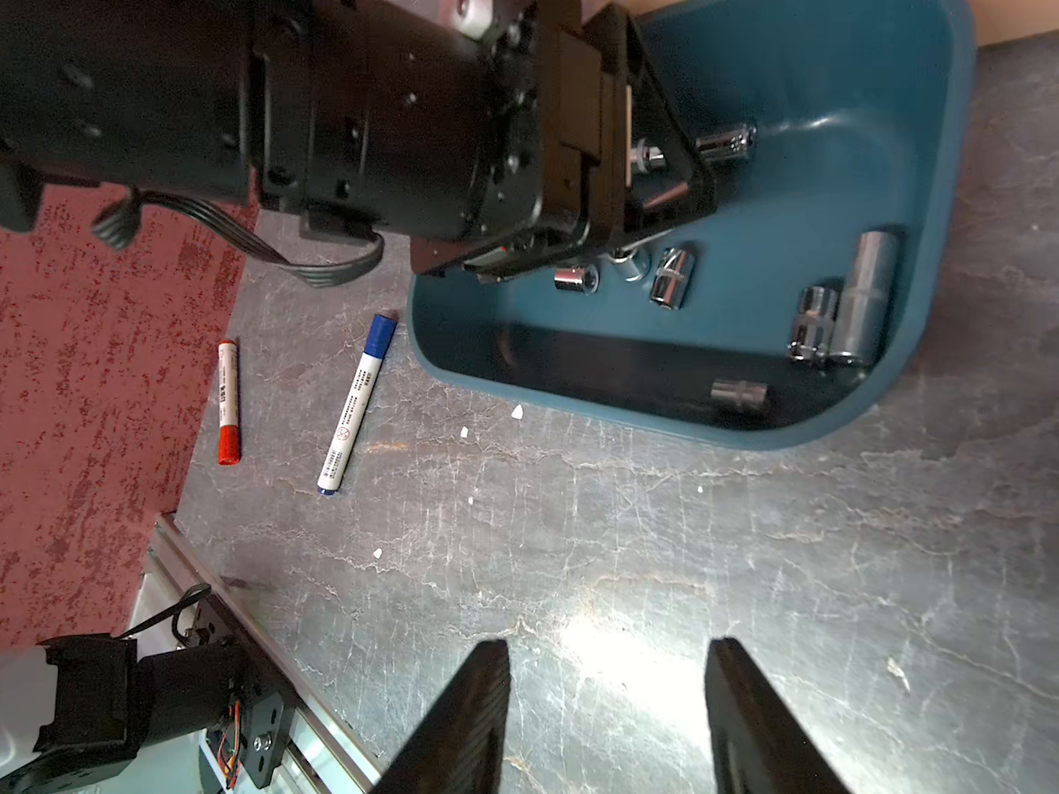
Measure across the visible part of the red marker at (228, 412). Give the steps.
Real span ≈ 14.5 cm
Endpoints: (228, 340), (228, 465)
Span in pixels = 465 − 340 = 125 px
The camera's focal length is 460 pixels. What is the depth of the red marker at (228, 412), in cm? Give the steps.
Distance = focal length × real span / span in pixels = 460 × 14.5 / 125 = 53.4 cm
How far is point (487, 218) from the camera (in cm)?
14.4
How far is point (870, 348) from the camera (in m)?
0.18
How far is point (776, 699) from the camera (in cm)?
7.6
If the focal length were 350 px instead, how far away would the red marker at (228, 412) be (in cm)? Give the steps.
Distance = focal length × real span / span in pixels = 350 × 14.5 / 125 = 40.6 cm
